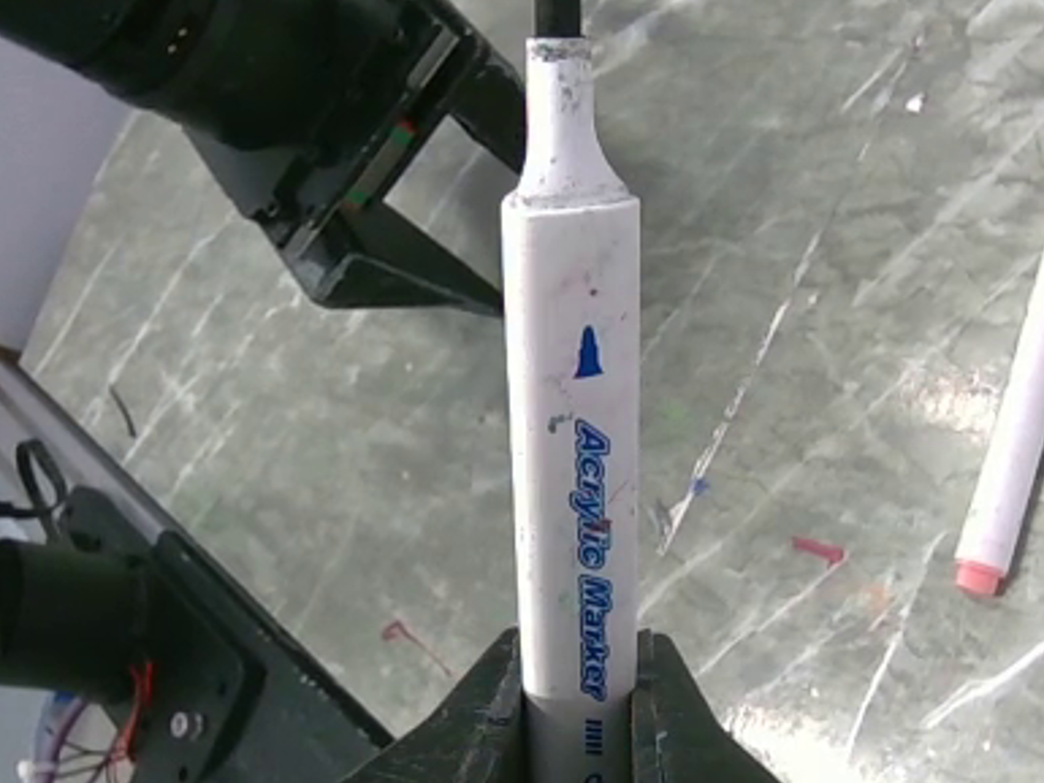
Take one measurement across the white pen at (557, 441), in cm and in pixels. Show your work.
Physical size ~ 1.3 cm
Opposite edges: (511, 441), (638, 441)
Size in pixels = 638 - 511 = 127 px
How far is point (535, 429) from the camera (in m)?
0.10
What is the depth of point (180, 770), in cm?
43.8
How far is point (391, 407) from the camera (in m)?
0.41
